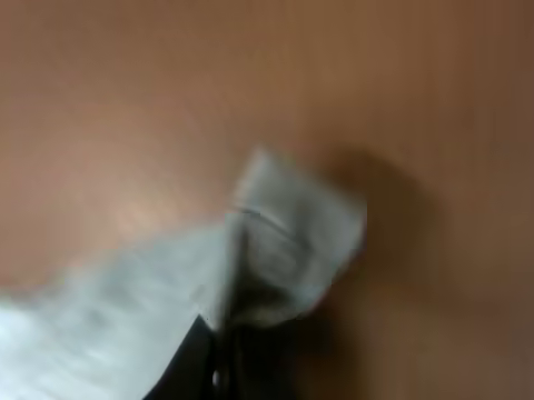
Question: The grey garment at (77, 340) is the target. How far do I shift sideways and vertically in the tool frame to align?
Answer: 7.1 cm left, then 6.6 cm down

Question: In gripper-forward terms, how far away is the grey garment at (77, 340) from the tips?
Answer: about 5.9 cm

